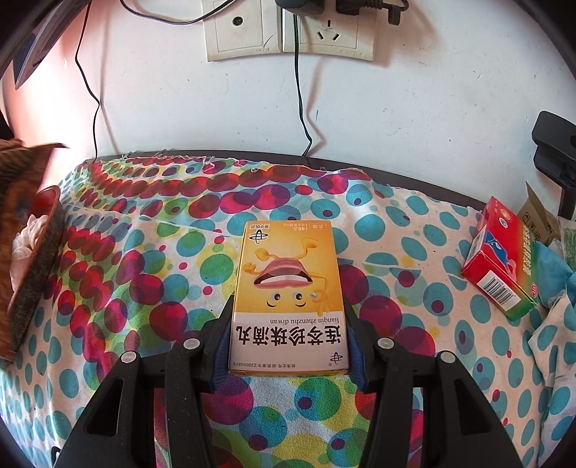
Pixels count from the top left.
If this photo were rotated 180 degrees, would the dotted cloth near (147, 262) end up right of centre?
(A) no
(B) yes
B
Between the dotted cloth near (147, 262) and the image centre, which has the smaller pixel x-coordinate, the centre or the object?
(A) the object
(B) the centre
A
